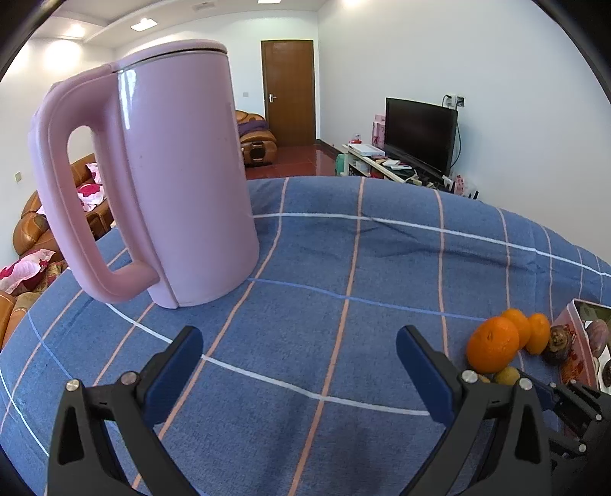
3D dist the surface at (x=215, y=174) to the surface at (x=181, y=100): 6.3 cm
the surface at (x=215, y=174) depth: 15.7 cm
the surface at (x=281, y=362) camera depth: 15.1 cm
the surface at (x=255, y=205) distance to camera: 27.9 cm
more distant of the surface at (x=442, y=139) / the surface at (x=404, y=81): the surface at (x=404, y=81)
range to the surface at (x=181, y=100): 10.8 cm
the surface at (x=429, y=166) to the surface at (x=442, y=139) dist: 23.1 cm
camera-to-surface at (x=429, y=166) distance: 129.7 cm
